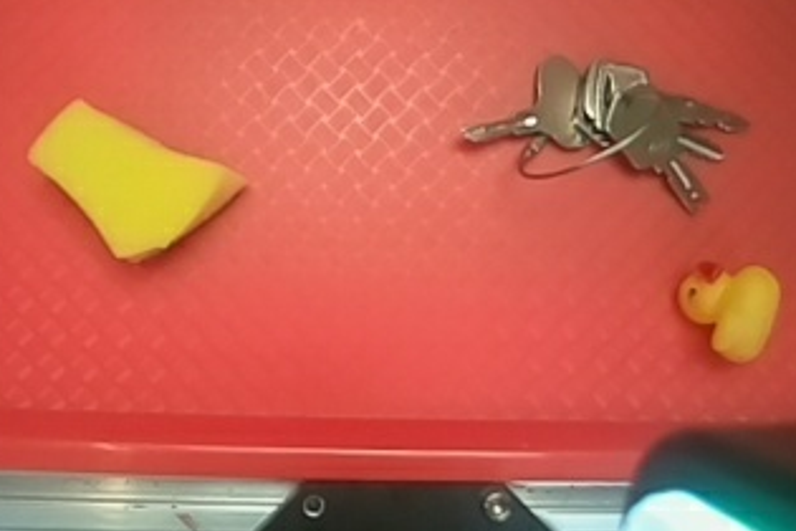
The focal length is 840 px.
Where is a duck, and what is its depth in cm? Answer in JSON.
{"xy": [739, 299], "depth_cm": 26.6}
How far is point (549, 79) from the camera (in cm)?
29.1
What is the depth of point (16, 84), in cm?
29.2
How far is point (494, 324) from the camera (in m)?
0.288
